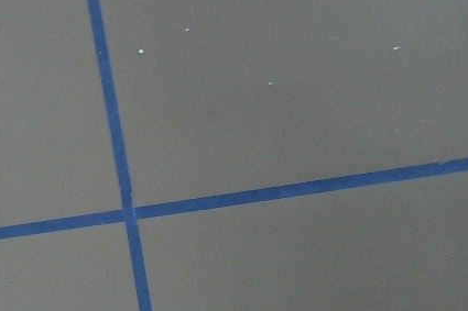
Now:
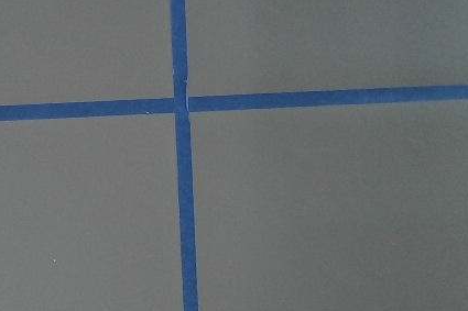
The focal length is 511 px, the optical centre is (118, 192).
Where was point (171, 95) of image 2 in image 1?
[120, 207]
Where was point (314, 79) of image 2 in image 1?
[237, 182]
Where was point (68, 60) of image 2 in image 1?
[36, 188]
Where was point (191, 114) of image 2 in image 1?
[138, 221]
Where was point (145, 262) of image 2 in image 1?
out of view
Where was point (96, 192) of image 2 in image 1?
[68, 292]
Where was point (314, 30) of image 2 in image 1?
[232, 141]
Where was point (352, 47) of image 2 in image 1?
[267, 152]
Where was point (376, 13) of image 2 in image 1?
[284, 122]
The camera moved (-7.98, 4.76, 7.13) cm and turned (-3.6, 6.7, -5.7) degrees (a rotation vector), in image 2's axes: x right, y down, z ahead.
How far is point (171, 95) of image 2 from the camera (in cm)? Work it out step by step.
Match in image 1: (120, 207)
Lens distortion: small
Corrected for the turn = (120, 207) rotated by (3.6, -6.7, 5.7) degrees = (60, 172)
Parallax in x = 60 - 171 = -111 px
Pixels from centre = 60 - 118 = -58 px
Depth = (focal length * move right - pixels from centre * move ahead) / parallax = (511 * (-7.98) - (-58) * 7.13) / (-111) = (-4077.78 - (-413.54)) / (-111) = -3664.24 / (-111) = 33.0 cm
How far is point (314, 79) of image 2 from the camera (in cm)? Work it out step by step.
Match in image 1: (237, 182)
Lens distortion: small
Corrected for the turn = (237, 182) rotated by (3.6, -6.7, 5.7) degrees = (178, 159)
Parallax in x = 178 - 314 = -136 px
Pixels from centre = 178 - 118 = 60 px
Depth = (focal length * move right - pixels from centre * move ahead) / parallax = (511 * (-7.98) - 60 * 7.13) / (-136) = (-4077.78 - 427.8) / (-136) = -4505.58 / (-136) = 33.1 cm
